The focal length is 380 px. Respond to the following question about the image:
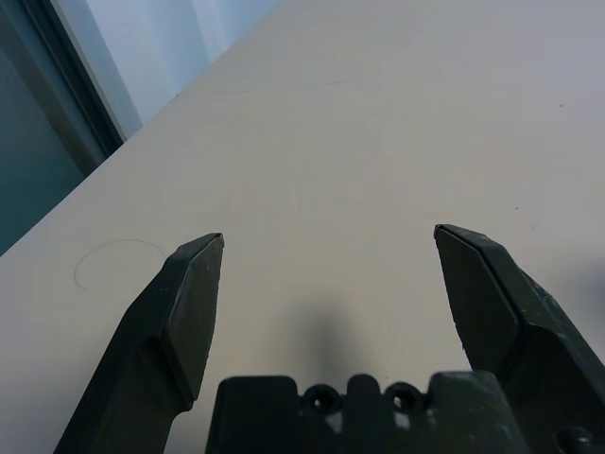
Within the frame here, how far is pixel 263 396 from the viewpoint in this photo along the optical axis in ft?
0.21

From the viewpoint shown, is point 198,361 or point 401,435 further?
point 198,361

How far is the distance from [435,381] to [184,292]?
0.06 meters

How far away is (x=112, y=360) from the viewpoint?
0.233 feet

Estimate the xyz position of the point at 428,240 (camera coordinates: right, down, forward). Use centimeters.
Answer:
(6.7, 0.6, 20.0)

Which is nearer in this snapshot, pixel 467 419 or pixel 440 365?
pixel 467 419

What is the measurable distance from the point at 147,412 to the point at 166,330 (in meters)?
0.02

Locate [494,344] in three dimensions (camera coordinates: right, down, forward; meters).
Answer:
(0.043, 0.026, 0.084)

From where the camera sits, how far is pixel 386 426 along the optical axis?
5.7cm

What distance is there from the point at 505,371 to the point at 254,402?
0.05 meters

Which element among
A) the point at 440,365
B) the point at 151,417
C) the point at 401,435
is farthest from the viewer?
the point at 440,365

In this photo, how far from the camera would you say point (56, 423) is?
14.5 centimetres

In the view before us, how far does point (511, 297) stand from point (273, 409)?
0.06 meters

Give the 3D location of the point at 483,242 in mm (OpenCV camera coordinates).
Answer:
(48, 4, 99)

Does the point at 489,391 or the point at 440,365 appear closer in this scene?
the point at 489,391

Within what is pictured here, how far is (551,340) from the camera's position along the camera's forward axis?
71mm

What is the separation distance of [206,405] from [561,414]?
0.12m

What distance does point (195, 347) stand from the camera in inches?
3.56

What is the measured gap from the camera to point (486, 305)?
8.9 cm

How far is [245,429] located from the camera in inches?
2.30

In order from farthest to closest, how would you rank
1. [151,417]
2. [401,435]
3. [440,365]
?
[440,365] → [151,417] → [401,435]

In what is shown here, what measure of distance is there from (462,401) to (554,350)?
0.03 m

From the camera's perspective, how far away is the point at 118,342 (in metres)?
0.07
